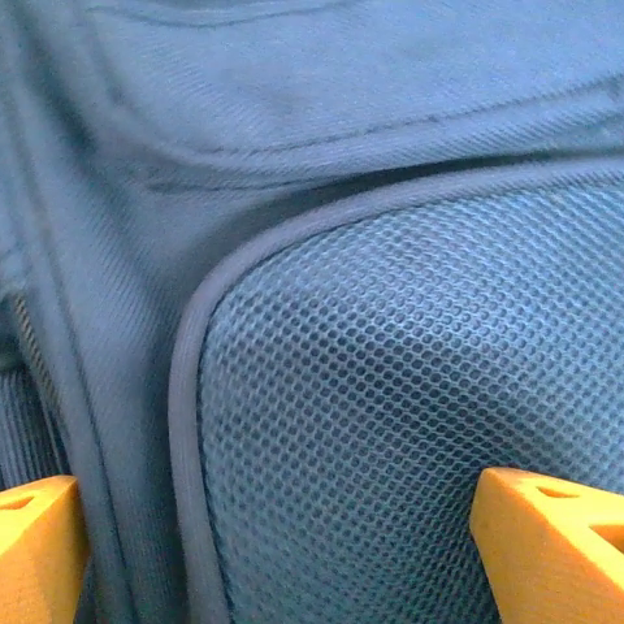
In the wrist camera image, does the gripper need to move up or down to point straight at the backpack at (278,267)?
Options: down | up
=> up
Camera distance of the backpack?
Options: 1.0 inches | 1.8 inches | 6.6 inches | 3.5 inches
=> 3.5 inches
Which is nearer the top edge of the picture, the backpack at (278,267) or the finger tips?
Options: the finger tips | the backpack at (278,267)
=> the backpack at (278,267)
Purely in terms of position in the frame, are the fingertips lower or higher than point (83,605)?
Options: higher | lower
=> higher
